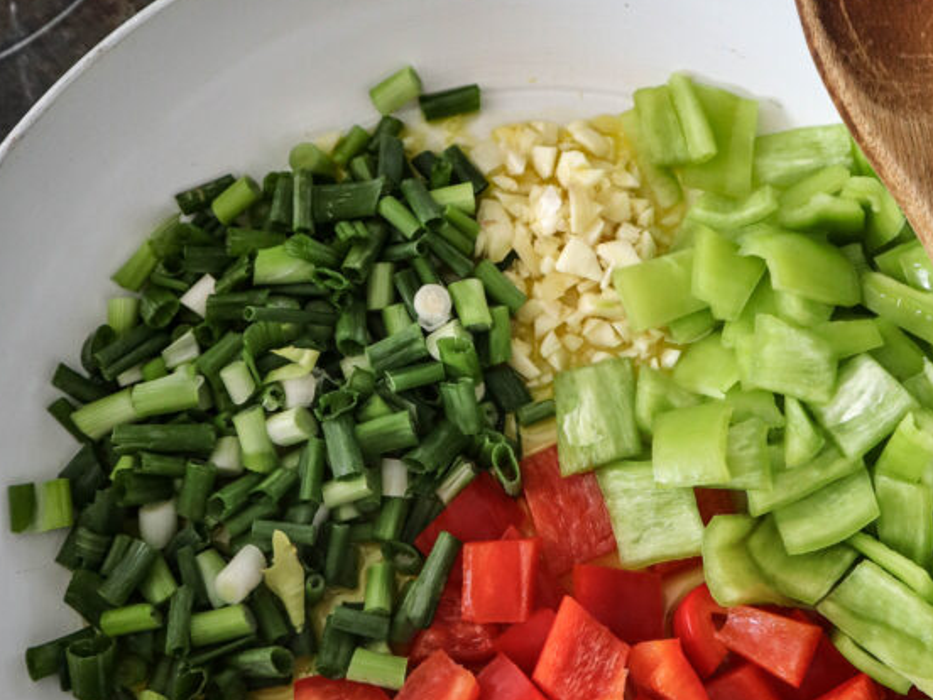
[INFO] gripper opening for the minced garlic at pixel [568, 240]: 5.4 cm
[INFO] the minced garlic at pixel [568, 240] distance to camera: 51.5 cm
